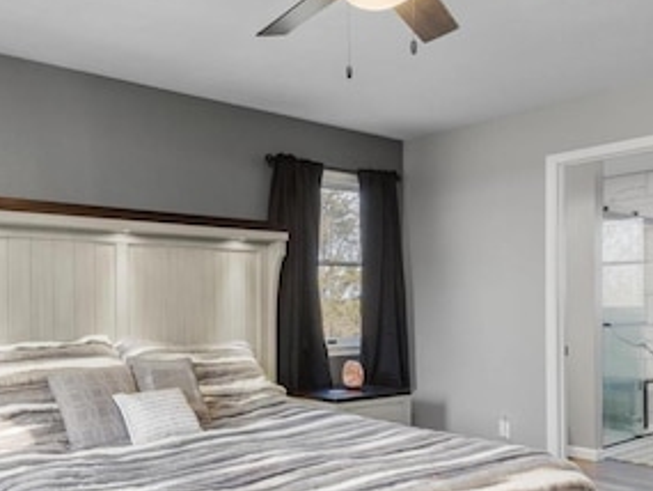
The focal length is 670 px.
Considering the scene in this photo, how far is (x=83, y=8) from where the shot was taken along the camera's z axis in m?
2.92

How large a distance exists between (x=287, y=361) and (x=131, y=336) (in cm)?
124

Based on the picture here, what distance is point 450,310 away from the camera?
5151mm

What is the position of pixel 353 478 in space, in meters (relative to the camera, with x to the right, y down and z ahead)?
(0.08, 0.76, 2.14)

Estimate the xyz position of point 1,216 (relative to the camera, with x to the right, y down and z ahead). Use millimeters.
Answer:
(-1552, -134, 3070)

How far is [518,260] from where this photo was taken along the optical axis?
479cm

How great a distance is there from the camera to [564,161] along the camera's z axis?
4.62 metres

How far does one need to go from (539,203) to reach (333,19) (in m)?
2.19

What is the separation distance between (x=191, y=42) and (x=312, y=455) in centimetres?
207

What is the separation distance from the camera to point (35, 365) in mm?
2897

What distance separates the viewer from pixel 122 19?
3.05m

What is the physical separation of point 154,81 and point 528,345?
296cm

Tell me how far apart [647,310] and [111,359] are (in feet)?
17.1

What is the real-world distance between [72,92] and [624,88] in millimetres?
3214

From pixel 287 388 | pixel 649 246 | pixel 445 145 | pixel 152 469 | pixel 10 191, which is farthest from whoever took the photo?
pixel 649 246

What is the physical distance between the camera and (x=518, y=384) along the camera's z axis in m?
4.73

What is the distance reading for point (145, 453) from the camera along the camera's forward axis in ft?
8.18

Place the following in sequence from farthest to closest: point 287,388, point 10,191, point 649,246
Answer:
1. point 649,246
2. point 287,388
3. point 10,191

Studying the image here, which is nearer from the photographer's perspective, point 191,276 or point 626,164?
point 191,276

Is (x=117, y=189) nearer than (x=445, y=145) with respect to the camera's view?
Yes

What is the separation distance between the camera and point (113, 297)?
3.47 metres

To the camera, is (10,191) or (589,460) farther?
(589,460)

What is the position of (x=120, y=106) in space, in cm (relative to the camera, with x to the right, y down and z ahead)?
(-119, -78, 381)
